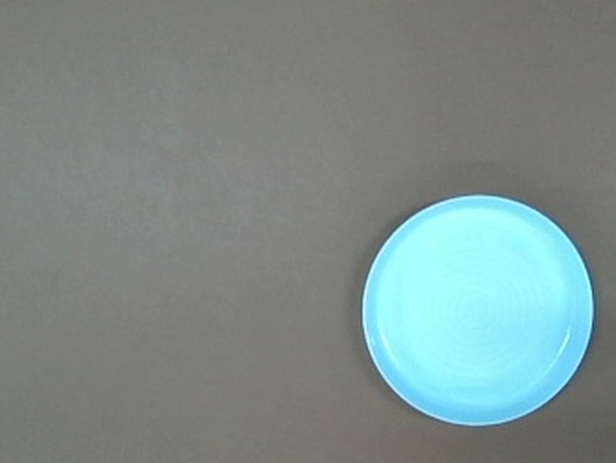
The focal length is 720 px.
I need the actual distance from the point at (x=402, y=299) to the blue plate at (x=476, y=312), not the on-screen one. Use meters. Estimated: 0.062 m.
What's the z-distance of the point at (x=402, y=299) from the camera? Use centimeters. I'd say 58.5 cm.
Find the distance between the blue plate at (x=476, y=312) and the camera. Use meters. The camera is 0.577 m from the blue plate at (x=476, y=312).
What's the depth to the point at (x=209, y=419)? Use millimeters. Looks like 607 mm.
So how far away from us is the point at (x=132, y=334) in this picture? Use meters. 0.617 m from the camera.
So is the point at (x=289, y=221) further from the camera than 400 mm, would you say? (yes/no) yes
